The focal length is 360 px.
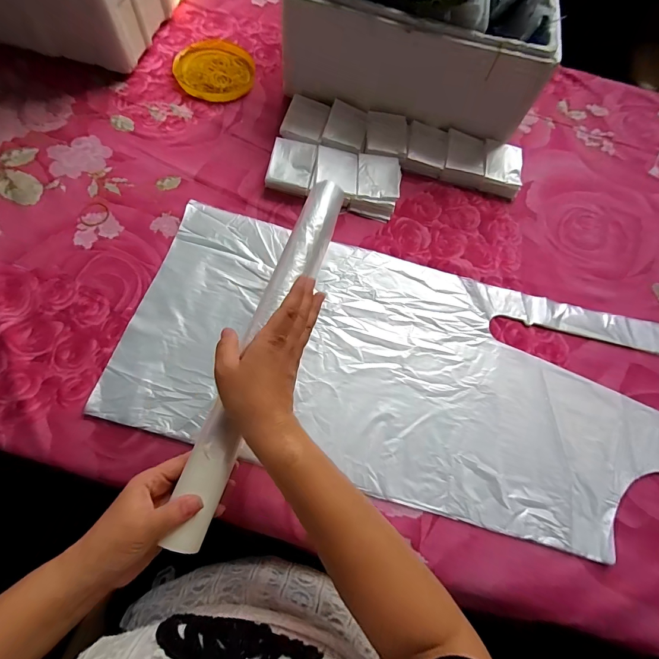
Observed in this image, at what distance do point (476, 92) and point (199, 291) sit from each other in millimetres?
495

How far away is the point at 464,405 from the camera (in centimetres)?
44.4

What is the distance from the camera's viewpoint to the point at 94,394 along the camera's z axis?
1.325 ft

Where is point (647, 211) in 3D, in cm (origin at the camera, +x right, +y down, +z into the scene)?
(52.0, -19.4, 58.2)

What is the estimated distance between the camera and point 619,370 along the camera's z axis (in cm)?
48.1

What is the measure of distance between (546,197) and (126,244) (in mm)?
651

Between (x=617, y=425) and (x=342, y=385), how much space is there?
352mm

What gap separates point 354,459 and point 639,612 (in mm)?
335

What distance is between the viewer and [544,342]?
0.49 metres

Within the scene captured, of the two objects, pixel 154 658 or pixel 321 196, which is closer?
pixel 154 658

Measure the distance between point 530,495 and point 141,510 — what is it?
406mm

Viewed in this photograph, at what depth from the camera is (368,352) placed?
1.512 feet

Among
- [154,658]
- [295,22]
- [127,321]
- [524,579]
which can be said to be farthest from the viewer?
[295,22]

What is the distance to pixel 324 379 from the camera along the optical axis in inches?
17.44

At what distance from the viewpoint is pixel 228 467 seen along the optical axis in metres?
0.32

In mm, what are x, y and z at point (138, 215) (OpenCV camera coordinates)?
(-268, -161, 501)

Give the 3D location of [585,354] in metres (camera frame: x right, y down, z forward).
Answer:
(0.350, 0.034, 0.488)

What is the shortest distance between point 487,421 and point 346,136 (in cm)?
46.5

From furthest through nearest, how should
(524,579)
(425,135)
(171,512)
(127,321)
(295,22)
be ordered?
(425,135), (295,22), (127,321), (524,579), (171,512)

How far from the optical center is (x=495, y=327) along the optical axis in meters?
0.49

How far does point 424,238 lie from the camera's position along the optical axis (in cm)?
53.3

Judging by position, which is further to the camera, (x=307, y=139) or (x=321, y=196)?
(x=307, y=139)

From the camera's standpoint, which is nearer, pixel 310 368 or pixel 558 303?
pixel 310 368
